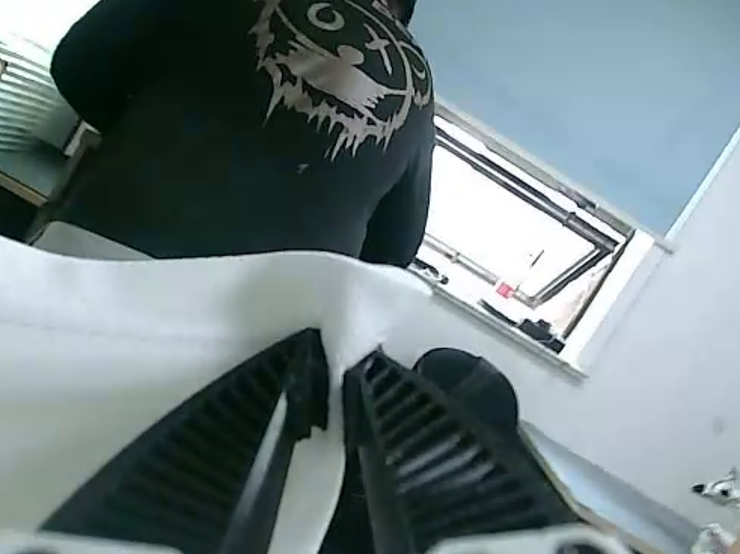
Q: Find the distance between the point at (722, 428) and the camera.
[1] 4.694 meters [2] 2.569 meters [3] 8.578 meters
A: 2
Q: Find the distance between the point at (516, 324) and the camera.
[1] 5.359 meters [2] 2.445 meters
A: 2
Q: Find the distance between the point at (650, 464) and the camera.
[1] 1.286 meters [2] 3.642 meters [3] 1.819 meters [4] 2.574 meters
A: 4
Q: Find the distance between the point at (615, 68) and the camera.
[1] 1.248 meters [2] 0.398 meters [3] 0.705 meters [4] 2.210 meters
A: 4
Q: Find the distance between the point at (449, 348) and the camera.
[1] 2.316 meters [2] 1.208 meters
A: 1
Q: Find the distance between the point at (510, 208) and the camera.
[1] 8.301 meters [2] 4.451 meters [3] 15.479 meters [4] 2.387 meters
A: 4
